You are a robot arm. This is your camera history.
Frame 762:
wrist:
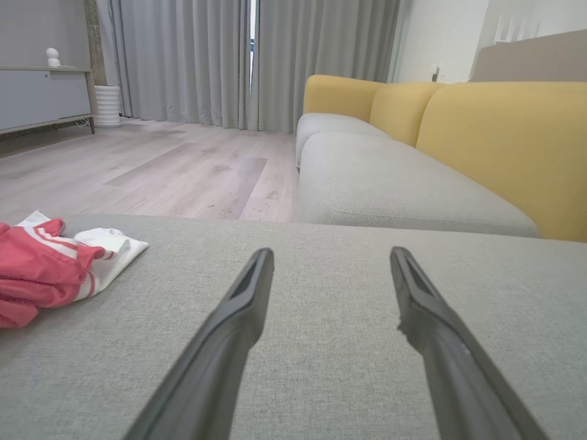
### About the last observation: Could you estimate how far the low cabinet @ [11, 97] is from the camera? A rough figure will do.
Roughly 189cm

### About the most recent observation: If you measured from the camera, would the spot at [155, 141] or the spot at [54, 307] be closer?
The spot at [54, 307]

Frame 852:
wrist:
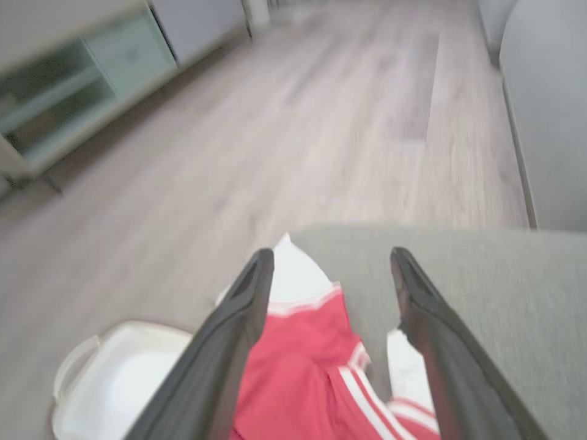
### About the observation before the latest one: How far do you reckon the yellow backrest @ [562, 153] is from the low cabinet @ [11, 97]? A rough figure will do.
Roughly 268cm

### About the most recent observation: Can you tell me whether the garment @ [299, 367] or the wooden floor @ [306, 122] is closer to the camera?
The garment

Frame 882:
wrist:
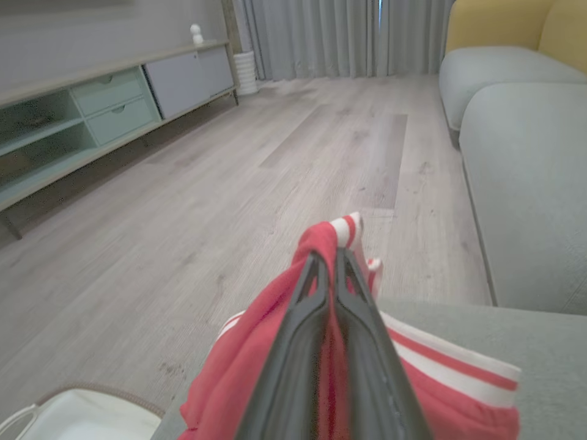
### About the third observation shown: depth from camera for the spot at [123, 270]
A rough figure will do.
Roughly 109cm

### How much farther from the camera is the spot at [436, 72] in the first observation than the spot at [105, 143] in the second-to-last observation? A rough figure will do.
35cm

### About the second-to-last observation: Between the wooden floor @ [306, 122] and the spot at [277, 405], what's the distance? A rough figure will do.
Roughly 131cm

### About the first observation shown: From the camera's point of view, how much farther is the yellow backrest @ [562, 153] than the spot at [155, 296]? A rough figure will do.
Roughly 37cm

